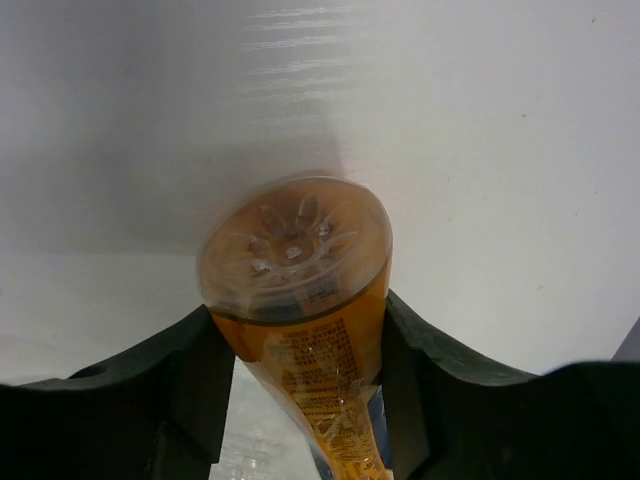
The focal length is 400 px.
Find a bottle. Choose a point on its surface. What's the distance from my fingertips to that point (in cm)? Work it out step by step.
Where the fingertips would meet: pixel (307, 294), depth ≈ 14.9 cm
Bottle: pixel (294, 267), depth ≈ 12.2 cm
Forward = object depth - fingertip depth = 12.2 - 14.9 = -2.7 cm
Right of the fingertips ≈ -0.3 cm
Down from the fingertips ≈ -1.2 cm
Straight-line distance = sqrt(forward^2 + right^2 + down^2) = sqrt((-2.7)^2 + (-0.3)^2 + (-1.2)^2) = 3.0 cm
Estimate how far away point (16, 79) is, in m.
0.112
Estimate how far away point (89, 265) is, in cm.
15.2
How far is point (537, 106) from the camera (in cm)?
16.9
